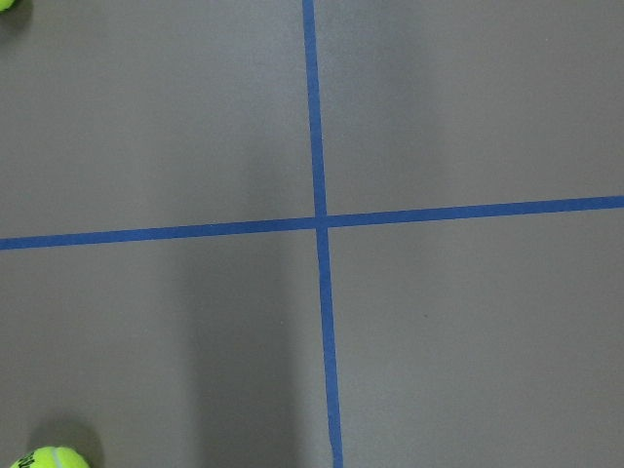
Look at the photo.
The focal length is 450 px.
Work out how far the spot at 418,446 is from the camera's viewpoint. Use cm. 36.9 centimeters
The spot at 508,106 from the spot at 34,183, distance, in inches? 16.7 inches
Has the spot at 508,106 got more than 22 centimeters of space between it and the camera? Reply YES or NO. YES
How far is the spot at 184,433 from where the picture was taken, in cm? 38.1 centimeters
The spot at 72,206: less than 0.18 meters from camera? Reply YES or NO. NO
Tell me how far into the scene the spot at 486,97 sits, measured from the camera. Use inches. 15.1 inches
